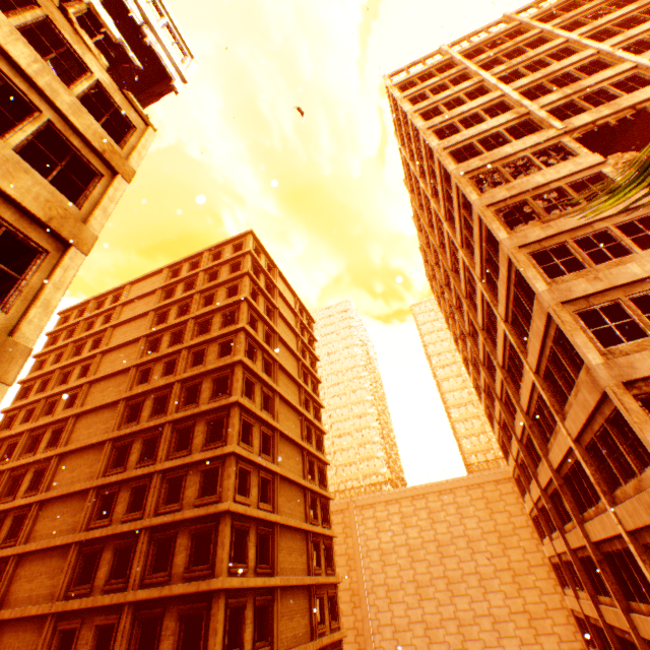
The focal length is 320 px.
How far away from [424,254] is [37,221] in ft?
126

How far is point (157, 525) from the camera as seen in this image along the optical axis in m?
17.5

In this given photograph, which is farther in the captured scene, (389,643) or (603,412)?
(389,643)

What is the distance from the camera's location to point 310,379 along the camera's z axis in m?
35.1

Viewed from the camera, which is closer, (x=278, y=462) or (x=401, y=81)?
(x=278, y=462)

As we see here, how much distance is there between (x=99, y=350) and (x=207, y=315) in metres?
11.4

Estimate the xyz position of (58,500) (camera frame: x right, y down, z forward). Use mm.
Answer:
(-17573, 11548, 21422)

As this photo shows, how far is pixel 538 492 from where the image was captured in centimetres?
2016

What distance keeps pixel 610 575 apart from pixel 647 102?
67.8 feet

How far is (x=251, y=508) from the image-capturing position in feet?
58.8

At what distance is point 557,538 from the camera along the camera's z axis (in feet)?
66.3

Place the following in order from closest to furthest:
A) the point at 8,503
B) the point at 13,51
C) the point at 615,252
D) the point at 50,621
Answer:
1. the point at 13,51
2. the point at 615,252
3. the point at 50,621
4. the point at 8,503

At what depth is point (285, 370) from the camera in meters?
28.9

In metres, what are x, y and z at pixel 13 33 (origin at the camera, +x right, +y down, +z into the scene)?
(-6.38, -5.98, 6.66)

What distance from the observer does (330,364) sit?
7981cm

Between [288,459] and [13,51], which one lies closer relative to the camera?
[13,51]

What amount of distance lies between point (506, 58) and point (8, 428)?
166 feet

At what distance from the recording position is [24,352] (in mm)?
5039

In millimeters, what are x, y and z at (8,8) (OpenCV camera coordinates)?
(-9947, -9947, 10219)

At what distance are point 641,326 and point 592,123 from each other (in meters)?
11.4

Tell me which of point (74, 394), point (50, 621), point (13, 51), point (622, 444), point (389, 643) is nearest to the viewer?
point (13, 51)

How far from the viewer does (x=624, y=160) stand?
43.4 feet

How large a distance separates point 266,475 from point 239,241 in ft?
70.2
